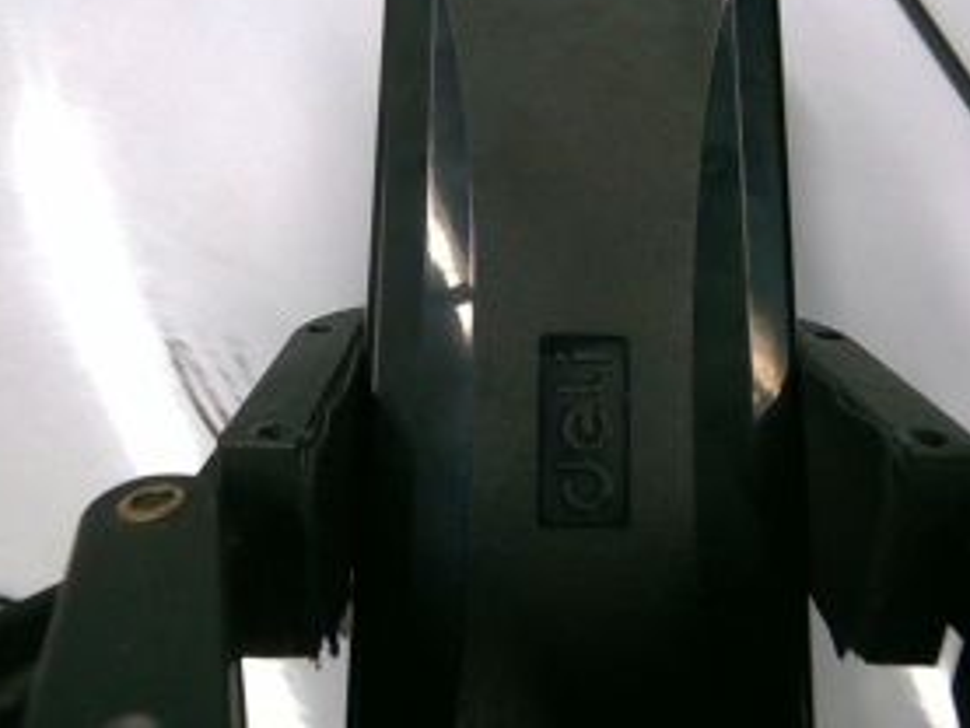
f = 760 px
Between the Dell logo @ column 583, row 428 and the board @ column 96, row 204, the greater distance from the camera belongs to the board.
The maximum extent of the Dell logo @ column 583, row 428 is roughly 1.9 centimetres.
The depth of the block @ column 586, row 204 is 8.0 centimetres.
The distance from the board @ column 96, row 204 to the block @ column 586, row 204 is 8.0 centimetres.
